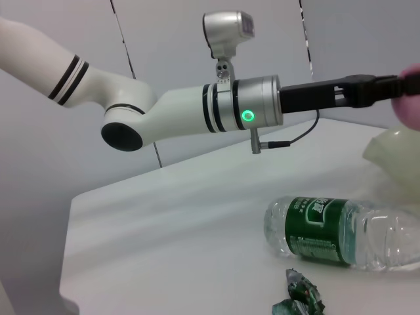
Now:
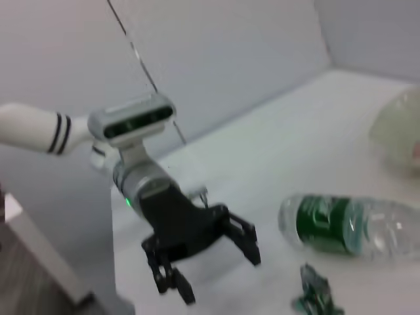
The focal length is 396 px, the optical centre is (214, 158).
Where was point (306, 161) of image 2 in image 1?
[292, 186]
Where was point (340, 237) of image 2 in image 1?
[335, 237]
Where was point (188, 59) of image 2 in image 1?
[180, 82]
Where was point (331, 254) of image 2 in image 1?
[319, 265]
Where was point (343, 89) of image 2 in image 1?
[329, 134]
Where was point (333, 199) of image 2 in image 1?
[328, 199]
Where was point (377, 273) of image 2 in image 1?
[373, 284]
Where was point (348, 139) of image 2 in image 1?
[335, 170]
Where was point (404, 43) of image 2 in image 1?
hidden
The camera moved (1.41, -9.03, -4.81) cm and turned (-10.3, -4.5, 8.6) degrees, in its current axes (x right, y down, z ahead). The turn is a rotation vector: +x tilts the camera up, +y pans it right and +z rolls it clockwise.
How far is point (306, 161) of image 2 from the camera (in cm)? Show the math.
Match in image 1: (292, 186)
Lens distortion: small
Without the rotation = (292, 186) rotated by (10.3, 4.5, -8.6) degrees = (323, 100)
Parallax in y = 100 - 161 = -61 px
Pixels from centre = 100 - 158 = -58 px
Depth = (focal length × move down - pixels from centre × move ahead) / parallax = (396 × (-9.03) - (-58) × (-4.81)) / (-61) = (-3575.88 - 278.98) / (-61) = -3854.86 / (-61) = 63.2 cm
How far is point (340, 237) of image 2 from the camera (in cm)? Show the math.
Match in image 1: (335, 237)
Lens distortion: small
Without the rotation = (335, 237) rotated by (10.3, 4.5, -8.6) degrees = (373, 145)
Parallax in y = 145 - 237 = -92 px
Pixels from centre = 145 - 158 = -13 px
Depth = (focal length × move down - pixels from centre × move ahead) / parallax = (396 × (-9.03) - (-13) × (-4.81)) / (-92) = (-3575.88 - 62.53) / (-92) = -3638.41 / (-92) = 39.5 cm
